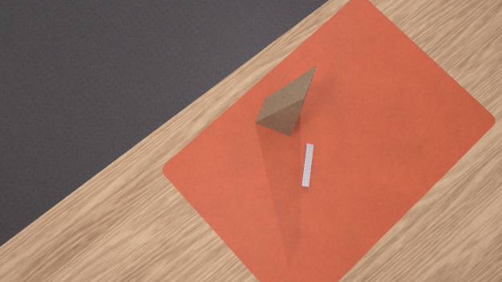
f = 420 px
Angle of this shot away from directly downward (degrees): 12
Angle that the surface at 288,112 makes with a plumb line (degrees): 0
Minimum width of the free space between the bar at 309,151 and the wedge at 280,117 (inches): 1.1
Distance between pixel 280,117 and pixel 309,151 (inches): 3.9
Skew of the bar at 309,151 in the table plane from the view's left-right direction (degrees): 82
